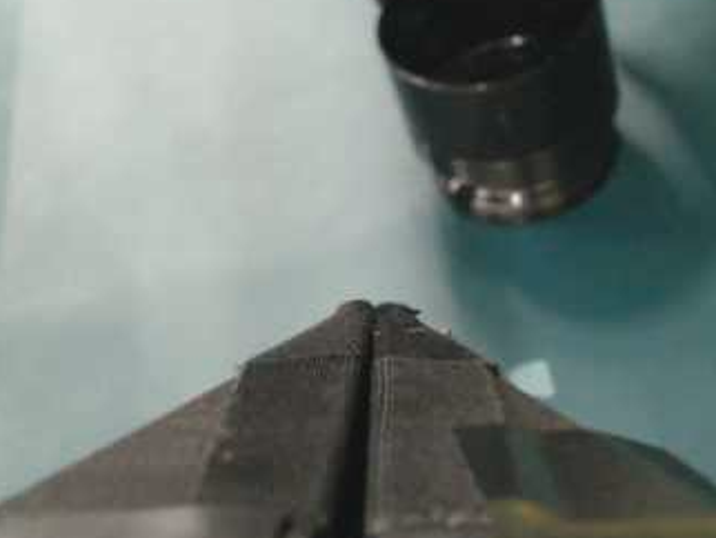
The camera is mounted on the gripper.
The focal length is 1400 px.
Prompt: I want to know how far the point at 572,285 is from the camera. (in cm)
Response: Its depth is about 44.6 centimeters.

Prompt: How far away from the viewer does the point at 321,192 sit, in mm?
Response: The point at 321,192 sits about 509 millimeters away.

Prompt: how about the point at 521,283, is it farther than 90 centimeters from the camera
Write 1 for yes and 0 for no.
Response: 0

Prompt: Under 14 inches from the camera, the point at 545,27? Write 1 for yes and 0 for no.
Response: 0

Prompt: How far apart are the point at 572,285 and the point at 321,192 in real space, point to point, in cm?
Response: My estimate is 10.8 centimeters.

